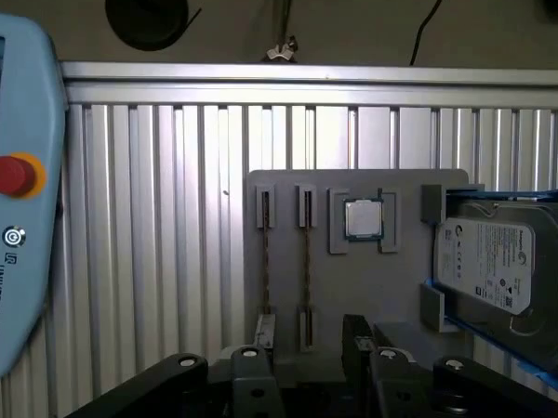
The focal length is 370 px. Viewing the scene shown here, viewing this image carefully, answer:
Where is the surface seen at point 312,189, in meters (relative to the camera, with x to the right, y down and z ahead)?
(0.029, -0.017, 0.310)

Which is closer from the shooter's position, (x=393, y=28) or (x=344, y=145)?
(x=344, y=145)

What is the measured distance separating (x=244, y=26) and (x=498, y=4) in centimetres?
82.6

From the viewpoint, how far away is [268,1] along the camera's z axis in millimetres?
1128

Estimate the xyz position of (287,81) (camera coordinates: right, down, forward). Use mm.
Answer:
(8, -116, 334)

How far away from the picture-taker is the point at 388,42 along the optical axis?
3.786ft

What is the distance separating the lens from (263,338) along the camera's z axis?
0.129m

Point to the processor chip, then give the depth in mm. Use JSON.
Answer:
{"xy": [363, 219], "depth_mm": 324}

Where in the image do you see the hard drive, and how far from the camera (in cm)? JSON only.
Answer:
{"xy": [495, 266], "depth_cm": 25.4}

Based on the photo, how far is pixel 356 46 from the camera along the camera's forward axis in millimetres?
1148

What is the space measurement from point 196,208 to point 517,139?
1.023ft

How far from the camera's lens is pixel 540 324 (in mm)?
216

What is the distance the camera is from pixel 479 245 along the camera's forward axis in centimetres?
27.1

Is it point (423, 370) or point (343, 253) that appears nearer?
point (423, 370)

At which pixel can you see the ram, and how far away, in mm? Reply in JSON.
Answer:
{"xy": [306, 266], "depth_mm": 332}

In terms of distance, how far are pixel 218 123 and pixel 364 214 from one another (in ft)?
0.504

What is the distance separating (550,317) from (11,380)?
0.426 meters

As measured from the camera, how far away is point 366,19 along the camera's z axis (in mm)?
1148

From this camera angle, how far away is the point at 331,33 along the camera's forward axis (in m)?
1.142

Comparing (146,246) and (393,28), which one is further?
(393,28)
